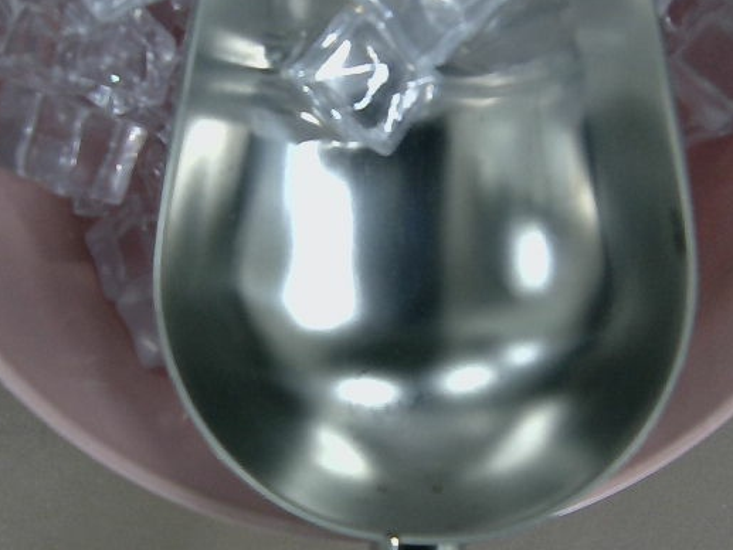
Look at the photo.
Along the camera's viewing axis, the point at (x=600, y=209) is 14cm out.
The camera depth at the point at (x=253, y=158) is 14cm.
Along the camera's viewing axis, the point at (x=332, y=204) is 14cm out.
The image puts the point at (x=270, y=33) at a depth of 14cm.
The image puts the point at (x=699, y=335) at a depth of 15cm.
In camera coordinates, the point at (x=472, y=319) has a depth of 14cm.
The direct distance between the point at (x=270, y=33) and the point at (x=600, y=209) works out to 8cm.
